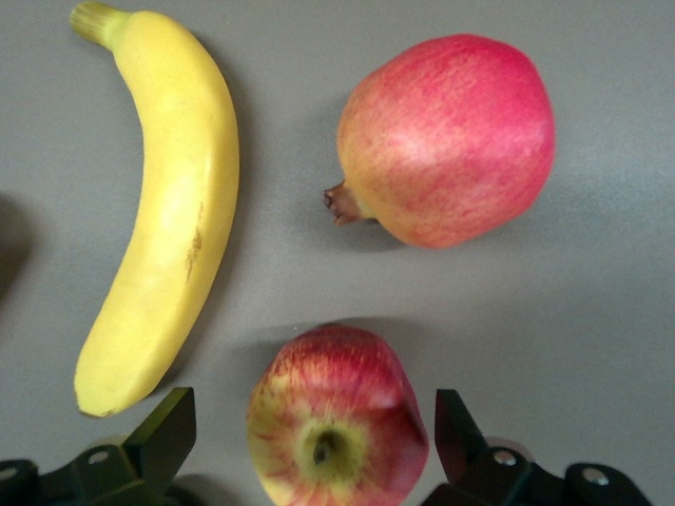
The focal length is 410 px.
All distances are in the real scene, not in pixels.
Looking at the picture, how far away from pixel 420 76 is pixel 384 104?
13 millimetres

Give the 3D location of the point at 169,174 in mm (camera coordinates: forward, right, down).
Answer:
(163, -69, -33)

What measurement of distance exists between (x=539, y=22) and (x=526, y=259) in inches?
4.26

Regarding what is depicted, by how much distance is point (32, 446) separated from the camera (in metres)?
0.218

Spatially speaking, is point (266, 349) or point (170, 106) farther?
point (266, 349)

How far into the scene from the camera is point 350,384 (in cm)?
14.0

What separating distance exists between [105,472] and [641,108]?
0.244 m

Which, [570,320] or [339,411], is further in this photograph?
[570,320]

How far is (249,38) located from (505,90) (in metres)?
0.130

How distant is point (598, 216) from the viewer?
0.189 metres

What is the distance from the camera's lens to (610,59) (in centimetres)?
18.3

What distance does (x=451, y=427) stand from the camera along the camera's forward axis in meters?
0.128

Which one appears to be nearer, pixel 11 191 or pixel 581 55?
pixel 581 55

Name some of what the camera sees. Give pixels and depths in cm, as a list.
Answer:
- apple (338, 417): 14.0 cm

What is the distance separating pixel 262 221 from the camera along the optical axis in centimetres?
20.0

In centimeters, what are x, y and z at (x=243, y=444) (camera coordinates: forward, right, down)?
(21.0, -5.1, 9.7)

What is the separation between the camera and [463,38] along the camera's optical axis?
12.9 cm

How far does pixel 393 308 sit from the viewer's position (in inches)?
7.83
